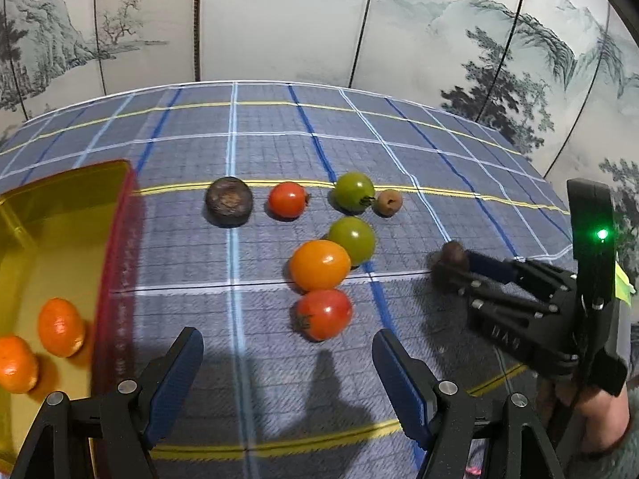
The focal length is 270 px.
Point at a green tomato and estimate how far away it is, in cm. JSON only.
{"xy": [350, 232], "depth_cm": 18.6}
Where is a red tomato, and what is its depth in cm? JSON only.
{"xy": [323, 313], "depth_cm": 15.2}
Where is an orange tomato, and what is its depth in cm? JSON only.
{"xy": [321, 264], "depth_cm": 16.8}
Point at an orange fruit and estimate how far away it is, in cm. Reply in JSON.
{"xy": [61, 327], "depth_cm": 12.2}
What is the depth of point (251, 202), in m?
0.216
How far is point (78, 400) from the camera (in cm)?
6.2
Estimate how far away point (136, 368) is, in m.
0.143
